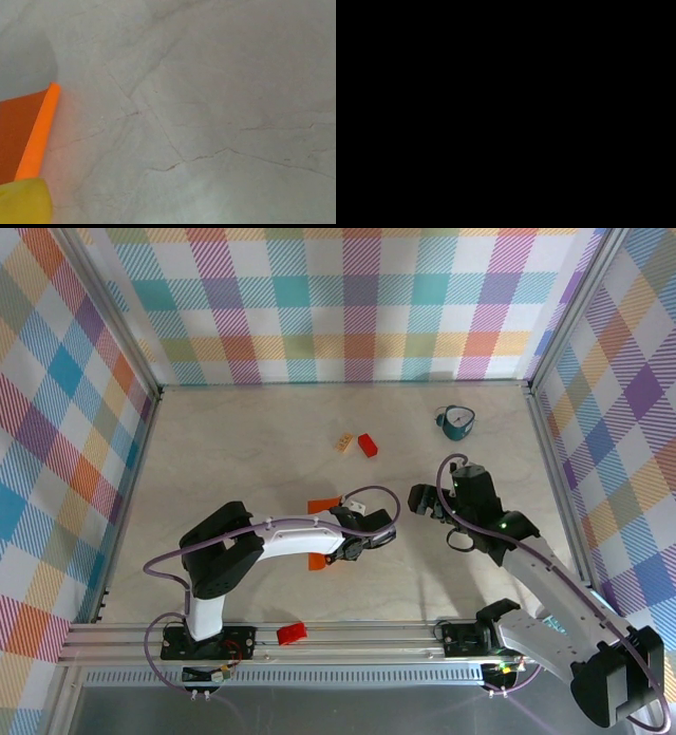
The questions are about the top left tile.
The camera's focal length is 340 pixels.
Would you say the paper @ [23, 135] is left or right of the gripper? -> left
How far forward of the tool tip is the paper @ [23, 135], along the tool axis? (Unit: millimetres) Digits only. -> 167
